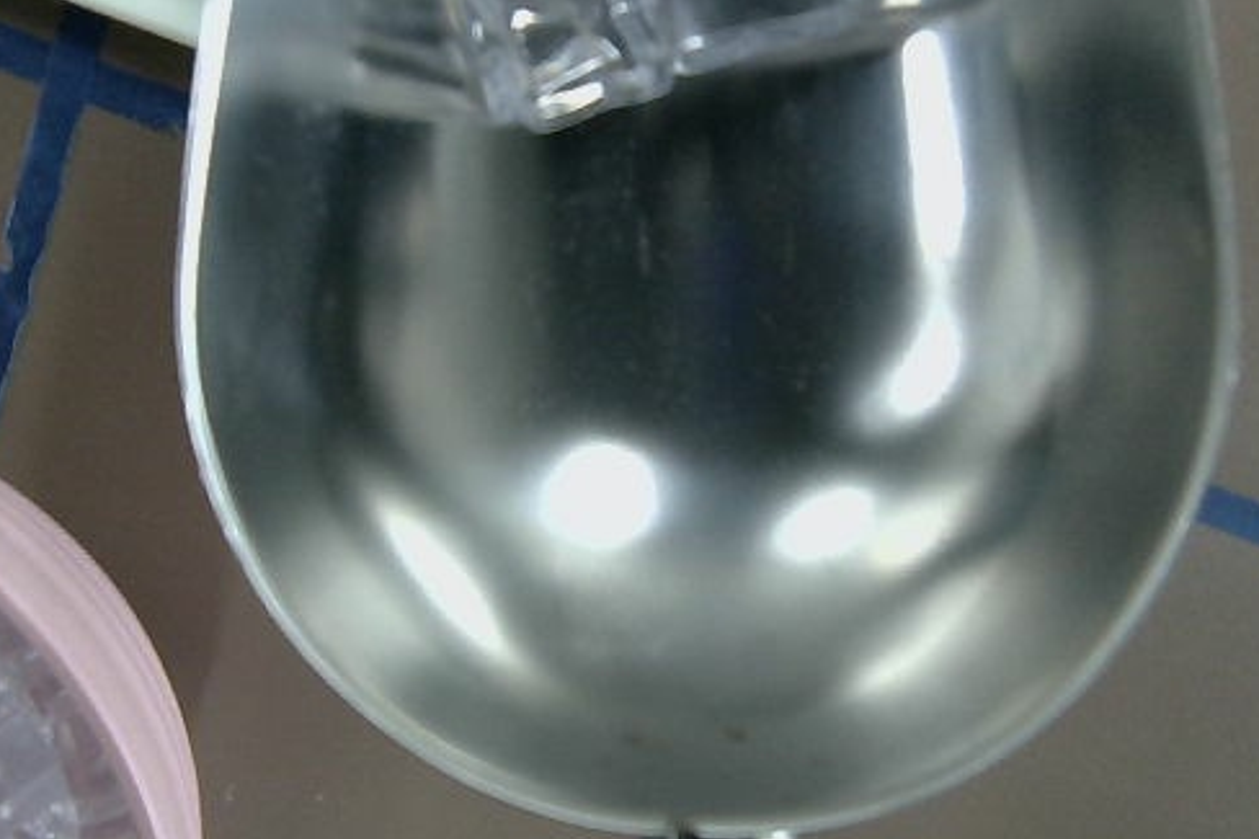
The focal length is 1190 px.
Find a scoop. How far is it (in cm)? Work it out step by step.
Pixel: (708, 455)
Edge pixels: (202, 469), (1206, 469)
Span in pixels = 1206 − 202 = 1004 px
Actual span ≈ 11.0 cm
Distance = focal length × actual span / span in pixels = 1190 × 11.0 / 1004 = 13.0 cm
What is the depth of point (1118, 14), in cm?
15.5
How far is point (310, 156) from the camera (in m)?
0.134
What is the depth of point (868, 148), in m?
0.150
